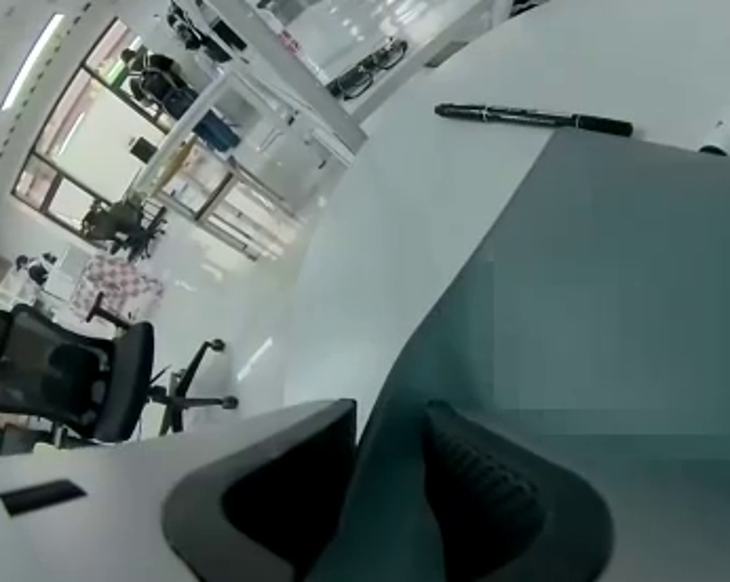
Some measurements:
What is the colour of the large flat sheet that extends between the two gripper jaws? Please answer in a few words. Teal or grey-green
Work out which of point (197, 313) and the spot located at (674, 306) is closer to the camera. The spot located at (674, 306).
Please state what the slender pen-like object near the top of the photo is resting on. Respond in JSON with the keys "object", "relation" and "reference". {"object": "pen", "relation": "on", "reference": "table"}
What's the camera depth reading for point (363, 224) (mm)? 225 millimeters.
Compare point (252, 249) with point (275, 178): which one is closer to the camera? Point (252, 249).
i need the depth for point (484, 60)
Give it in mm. 210 millimeters.
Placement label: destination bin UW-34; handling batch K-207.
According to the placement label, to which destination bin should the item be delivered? The item should be delivered to destination bin UW-34.
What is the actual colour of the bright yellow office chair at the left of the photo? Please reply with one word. Black
